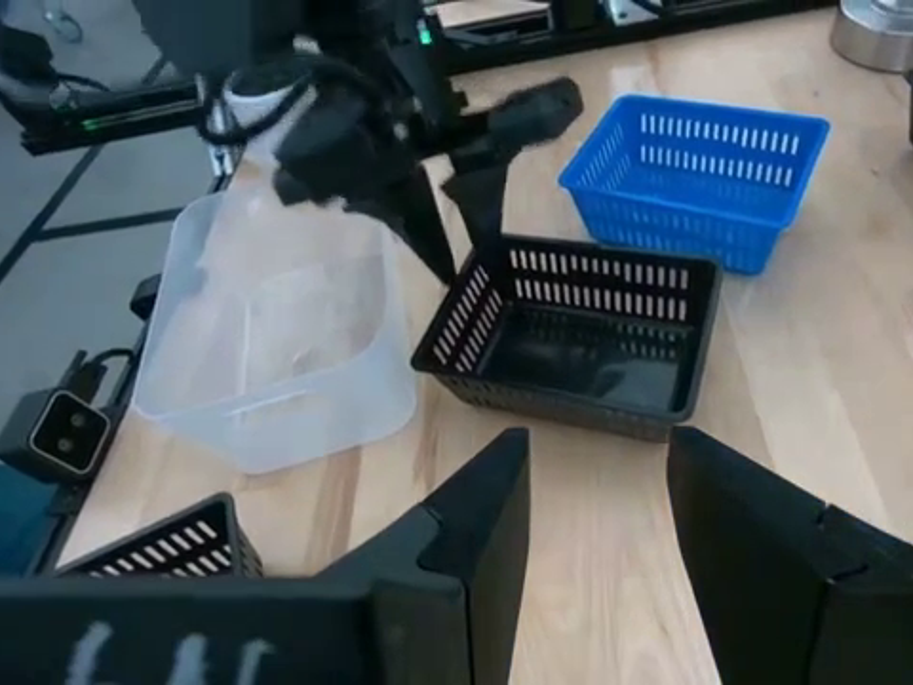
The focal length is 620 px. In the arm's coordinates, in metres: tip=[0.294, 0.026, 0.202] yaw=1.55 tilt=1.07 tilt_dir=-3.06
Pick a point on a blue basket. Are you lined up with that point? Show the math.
Blue basket: pixel (685, 174)
Going straight down, the gripper lands: below the picture
Offset right in the picture ≈ 0.067 m
Offset up in the picture ≈ 0.350 m
Picture right, in the arm's axes = (cos(yaw), sin(yaw)) = (cos(1.55), sin(1.55)) = (0.021, 1.000)
Picture up, in the arm's axes = (-sin(yaw), cos(yaw)) = (-1.000, 0.021)
Move = offset right × picture right + offset up × picture up = 0.067 × (0.021, 1.000) + 0.350 × (-1.000, 0.021) = (-0.349, 0.074) m
Goal = tip + move = (0.294, 0.026) + (-0.349, 0.074) = (-0.055, 0.100) m
Length of the move = √((-0.349)² + 0.074²) = 0.357 m
Lined up (within 0.02 m)? 0.357 ≥ 0.02, so no
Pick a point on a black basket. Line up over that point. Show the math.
Black basket: pixel (567, 333)
Going straight down, the gripper lands: below the picture
Offset right in the picture ≈ -0.030 m
Offset up in the picture ≈ 0.208 m
Picture right, in the arm's axes = (cos(yaw), sin(yaw)) = (cos(1.55), sin(1.55)) = (0.021, 1.000)
Picture up, in the arm's axes = (-sin(yaw), cos(yaw)) = (-1.000, 0.021)
Move = offset right × picture right + offset up × picture up = -0.030 × (0.021, 1.000) + 0.208 × (-1.000, 0.021) = (-0.209, -0.026) m
Goal = tip + move = (0.294, 0.026) + (-0.209, -0.026) = (0.085, 0.000) m
Length of the move = √((-0.209)² + (-0.026)²) = 0.211 m
Already lined up (within 0.02 m)? 0.211 ≥ 0.02, so no
